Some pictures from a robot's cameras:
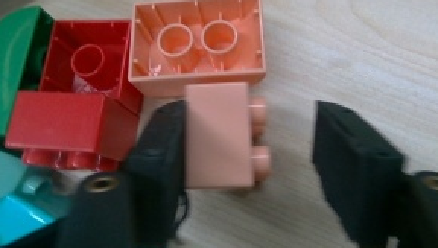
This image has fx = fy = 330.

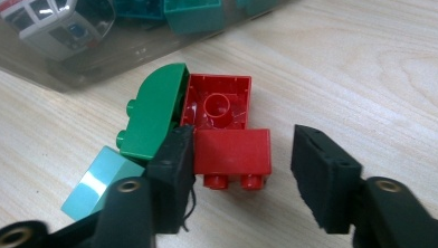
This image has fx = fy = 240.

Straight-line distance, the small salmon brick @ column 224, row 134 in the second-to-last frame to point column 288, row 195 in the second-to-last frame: 5 cm.
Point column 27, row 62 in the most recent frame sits 12 cm from the camera.
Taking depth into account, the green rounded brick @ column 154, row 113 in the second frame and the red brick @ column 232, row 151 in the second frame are 4 cm apart.
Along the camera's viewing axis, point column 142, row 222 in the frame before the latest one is 7 cm out.
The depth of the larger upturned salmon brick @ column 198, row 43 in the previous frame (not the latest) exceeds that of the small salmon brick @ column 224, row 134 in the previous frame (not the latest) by 4 cm.
